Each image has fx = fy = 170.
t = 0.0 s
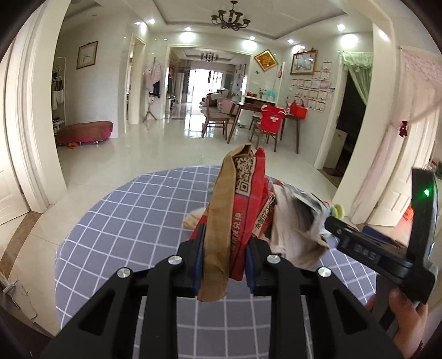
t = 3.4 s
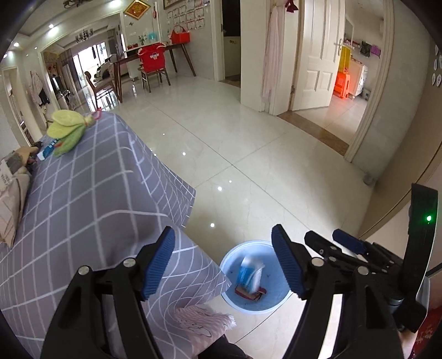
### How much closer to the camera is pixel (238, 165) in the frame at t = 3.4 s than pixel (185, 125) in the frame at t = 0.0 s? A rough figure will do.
2.4 m

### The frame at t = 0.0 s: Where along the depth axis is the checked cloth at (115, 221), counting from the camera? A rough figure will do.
0.2 m

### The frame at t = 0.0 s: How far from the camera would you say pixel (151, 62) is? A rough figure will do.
2.9 m

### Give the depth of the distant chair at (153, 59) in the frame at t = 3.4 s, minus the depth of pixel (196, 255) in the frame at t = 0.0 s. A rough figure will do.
1.7 m

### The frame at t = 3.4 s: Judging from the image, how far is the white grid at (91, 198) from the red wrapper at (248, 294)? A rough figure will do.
0.7 m

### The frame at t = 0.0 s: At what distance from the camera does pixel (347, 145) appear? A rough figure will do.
2.3 m

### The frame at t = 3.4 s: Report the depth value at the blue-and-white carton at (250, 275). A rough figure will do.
0.6 m

